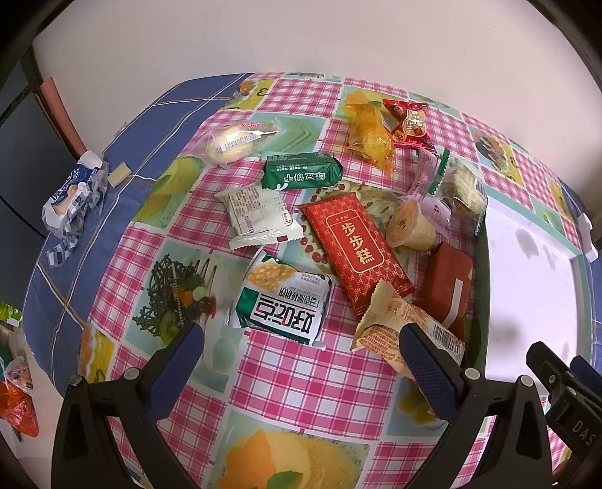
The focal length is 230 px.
[request] Quick one: point column 435, row 108 or point column 239, row 85, which is farther out from the camera? Use a full sentence.
[reply] Comparing point column 435, row 108 and point column 239, row 85, the more distant object is point column 239, row 85.
[request] Quick one: point column 477, row 283 or point column 306, row 108, which is farther out from the camera? Use a full sentence.
[reply] Comparing point column 477, row 283 and point column 306, row 108, the more distant object is point column 306, row 108.
[request] Quick one: point column 157, row 234 or point column 432, row 81, which is farther out from the camera? Use a full sentence.
[reply] Comparing point column 157, row 234 and point column 432, row 81, the more distant object is point column 432, row 81.
[request] Let me know the depth of point column 171, row 374. Use a full sentence.
[reply] Point column 171, row 374 appears at a camera distance of 6.9 cm.
